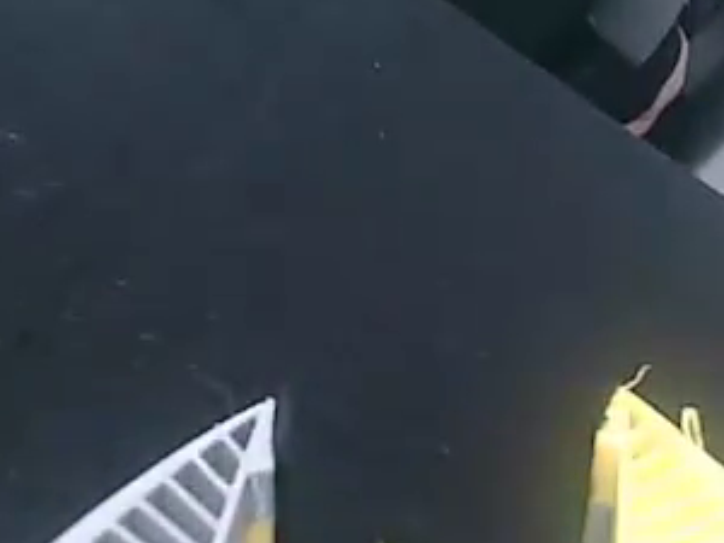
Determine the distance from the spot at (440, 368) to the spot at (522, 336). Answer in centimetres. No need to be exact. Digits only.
4
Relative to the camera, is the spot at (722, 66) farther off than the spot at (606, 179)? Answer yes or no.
yes
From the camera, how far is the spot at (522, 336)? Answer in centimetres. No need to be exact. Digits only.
31
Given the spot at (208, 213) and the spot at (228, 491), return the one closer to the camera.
spot at (228, 491)
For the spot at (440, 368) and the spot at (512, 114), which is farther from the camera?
spot at (512, 114)
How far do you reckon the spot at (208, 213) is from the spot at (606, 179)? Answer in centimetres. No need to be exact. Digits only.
17
